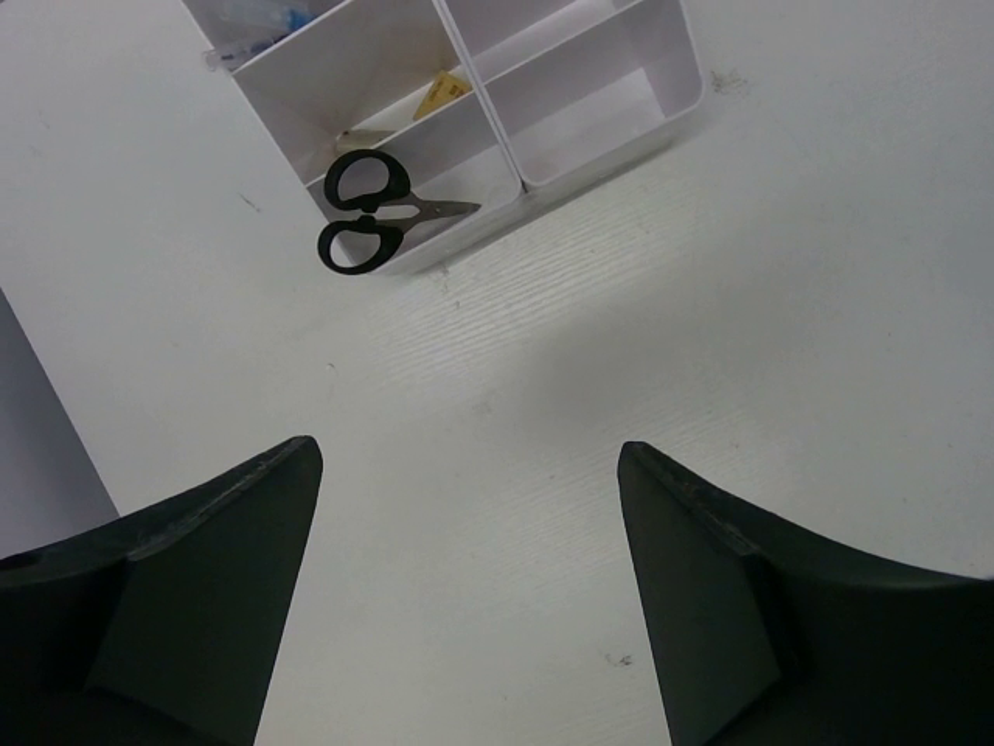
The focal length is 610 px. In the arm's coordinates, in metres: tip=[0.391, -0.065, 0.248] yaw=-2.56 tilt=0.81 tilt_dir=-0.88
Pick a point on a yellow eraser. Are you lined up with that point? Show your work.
Yellow eraser: at (446, 84)
Spot straight below the gripper: (523, 382)
Error right in the image ≈ -0.044 m
Error up in the image ≈ 0.171 m
Image right, in the arm's axes = (cos(yaw), sin(yaw)) = (cos(-2.56), sin(-2.56)) = (-0.836, -0.549)
Image up, in the arm's axes = (-sin(yaw), cos(yaw)) = (0.549, -0.836)
Move = error right × image right + error up × image up = -0.044 × (-0.836, -0.549) + 0.171 × (0.549, -0.836) = (0.131, -0.119) m
New position = tip + move = (0.391, -0.065) + (0.131, -0.119) = (0.522, -0.184) m
Length of the move = √(0.131² + (-0.119)²) = 0.177 m
Lined up (within 0.02 m)? 0.177 ≥ 0.02, so no
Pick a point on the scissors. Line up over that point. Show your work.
Scissors: at (392, 232)
Spot straight below the gripper: (523, 382)
Error right in the image ≈ -0.063 m
Error up in the image ≈ 0.080 m
Image right, in the arm's axes = (cos(yaw), sin(yaw)) = (cos(-2.56), sin(-2.56)) = (-0.836, -0.549)
Image up, in the arm's axes = (-sin(yaw), cos(yaw)) = (0.549, -0.836)
Move = error right × image right + error up × image up = -0.063 × (-0.836, -0.549) + 0.080 × (0.549, -0.836) = (0.097, -0.032) m
New position = tip + move = (0.391, -0.065) + (0.097, -0.032) = (0.488, -0.097) m
Length of the move = √(0.097² + (-0.032)²) = 0.102 m
Already lined up (within 0.02 m)? 0.102 ≥ 0.02, so no
